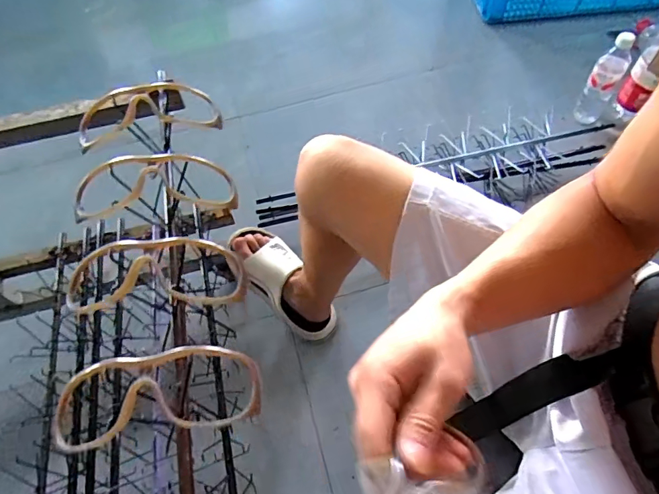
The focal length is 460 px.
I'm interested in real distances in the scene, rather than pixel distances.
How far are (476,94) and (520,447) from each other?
1.06m

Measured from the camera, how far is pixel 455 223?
445 millimetres

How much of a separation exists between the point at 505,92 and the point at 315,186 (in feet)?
3.41

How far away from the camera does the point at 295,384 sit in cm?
77.3

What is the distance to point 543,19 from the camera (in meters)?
1.30

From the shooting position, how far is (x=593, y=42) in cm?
129.5

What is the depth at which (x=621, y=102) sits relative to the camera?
3.478 feet

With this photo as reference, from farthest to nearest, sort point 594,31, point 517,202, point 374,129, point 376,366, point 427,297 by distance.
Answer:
point 594,31, point 374,129, point 517,202, point 427,297, point 376,366

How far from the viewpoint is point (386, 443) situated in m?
0.25

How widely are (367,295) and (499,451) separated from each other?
40.3 centimetres

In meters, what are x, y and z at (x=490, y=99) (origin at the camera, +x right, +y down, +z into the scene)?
(0.451, -0.412, 1.286)

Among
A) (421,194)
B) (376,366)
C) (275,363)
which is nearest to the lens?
(376,366)

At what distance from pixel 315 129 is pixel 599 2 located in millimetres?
889

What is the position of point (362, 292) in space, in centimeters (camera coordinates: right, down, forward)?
(6.1, 8.4, 84.1)

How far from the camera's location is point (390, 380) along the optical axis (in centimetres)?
26.1

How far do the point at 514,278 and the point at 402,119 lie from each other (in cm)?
91.9

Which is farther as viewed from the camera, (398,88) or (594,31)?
(594,31)

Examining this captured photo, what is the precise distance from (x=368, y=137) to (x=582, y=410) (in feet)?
3.01

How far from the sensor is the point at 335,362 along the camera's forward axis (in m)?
0.80

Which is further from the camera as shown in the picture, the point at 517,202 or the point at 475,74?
the point at 475,74

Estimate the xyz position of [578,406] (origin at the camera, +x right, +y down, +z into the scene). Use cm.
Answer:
(19.6, 12.5, 36.2)

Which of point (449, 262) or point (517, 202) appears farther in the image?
point (517, 202)

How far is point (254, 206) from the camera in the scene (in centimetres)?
114.4
